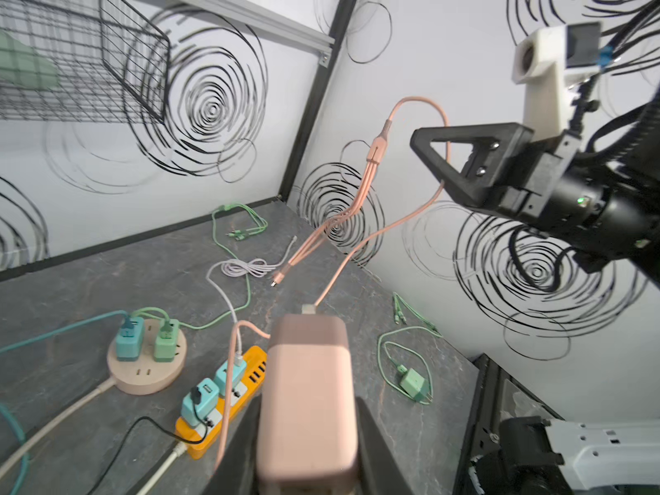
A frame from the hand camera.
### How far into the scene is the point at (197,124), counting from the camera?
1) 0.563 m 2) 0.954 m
1

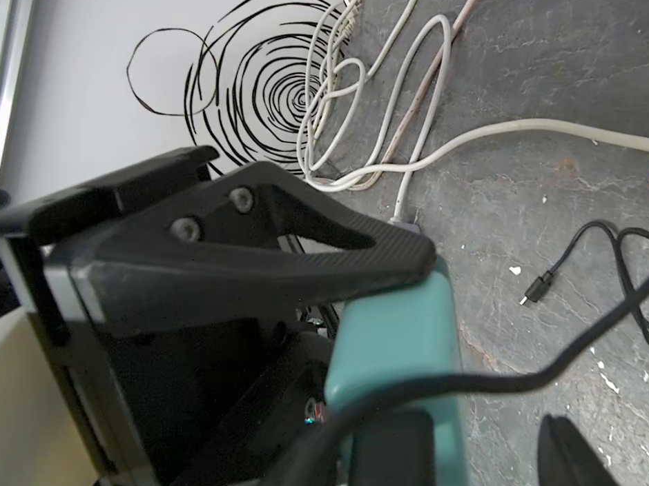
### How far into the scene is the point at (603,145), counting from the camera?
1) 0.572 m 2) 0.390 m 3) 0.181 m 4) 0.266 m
4

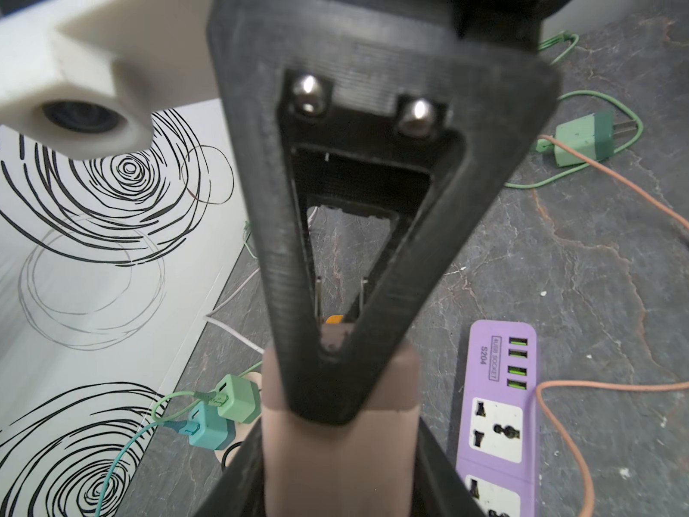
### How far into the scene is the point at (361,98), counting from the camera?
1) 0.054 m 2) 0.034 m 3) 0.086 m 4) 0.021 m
1

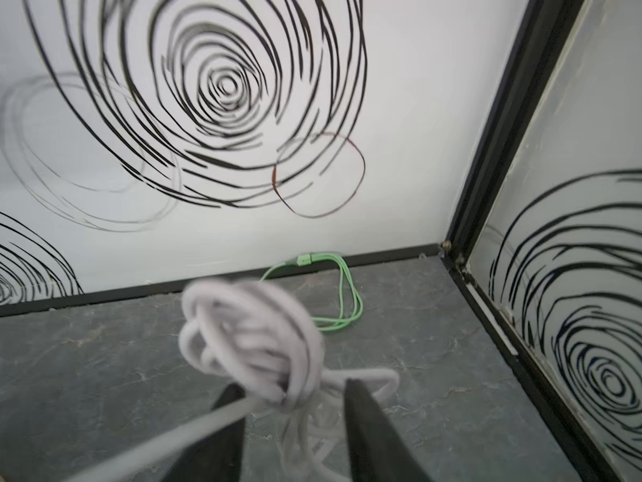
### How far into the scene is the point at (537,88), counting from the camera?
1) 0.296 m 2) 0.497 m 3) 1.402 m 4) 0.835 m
1

